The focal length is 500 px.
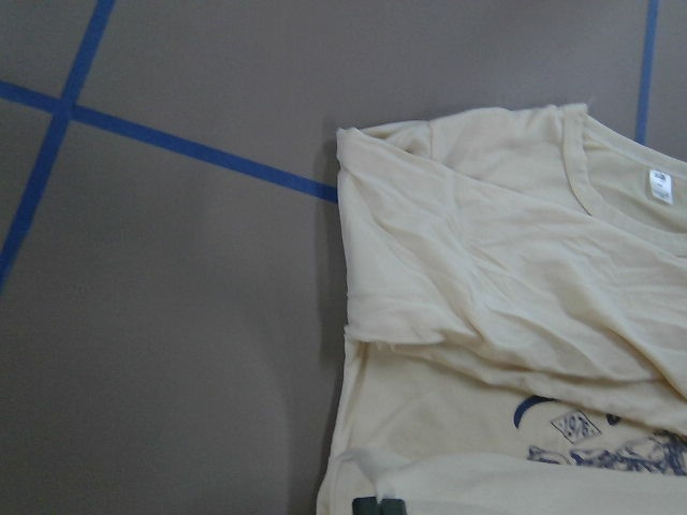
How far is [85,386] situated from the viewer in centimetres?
28.1

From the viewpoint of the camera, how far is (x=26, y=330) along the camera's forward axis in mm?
279

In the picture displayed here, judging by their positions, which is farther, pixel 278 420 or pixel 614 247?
pixel 614 247

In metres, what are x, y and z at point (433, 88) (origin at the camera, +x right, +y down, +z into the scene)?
(0.065, -0.125, 0.362)

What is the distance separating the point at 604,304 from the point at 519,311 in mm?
68

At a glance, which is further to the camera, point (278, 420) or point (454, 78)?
point (454, 78)

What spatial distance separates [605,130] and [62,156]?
38.5 centimetres

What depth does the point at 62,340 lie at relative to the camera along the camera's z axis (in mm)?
282

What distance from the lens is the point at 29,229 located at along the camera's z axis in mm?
286

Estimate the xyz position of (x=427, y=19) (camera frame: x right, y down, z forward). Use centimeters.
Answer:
(6.2, -17.8, 37.0)

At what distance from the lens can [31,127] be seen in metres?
0.295

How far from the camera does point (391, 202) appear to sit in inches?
13.15

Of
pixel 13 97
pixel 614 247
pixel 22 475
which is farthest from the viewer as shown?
pixel 614 247

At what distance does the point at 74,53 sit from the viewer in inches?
12.07

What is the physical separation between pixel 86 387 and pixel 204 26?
238 mm

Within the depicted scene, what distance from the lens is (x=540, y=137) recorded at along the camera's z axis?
374 millimetres

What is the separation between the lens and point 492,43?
0.379 meters

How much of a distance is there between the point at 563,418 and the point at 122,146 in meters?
0.340

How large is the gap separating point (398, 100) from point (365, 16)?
66 mm

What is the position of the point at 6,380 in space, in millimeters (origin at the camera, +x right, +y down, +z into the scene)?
(-185, 66, 273)

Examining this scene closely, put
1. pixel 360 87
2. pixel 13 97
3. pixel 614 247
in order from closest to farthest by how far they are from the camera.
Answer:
pixel 13 97 → pixel 360 87 → pixel 614 247

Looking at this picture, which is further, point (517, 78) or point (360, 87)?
point (517, 78)
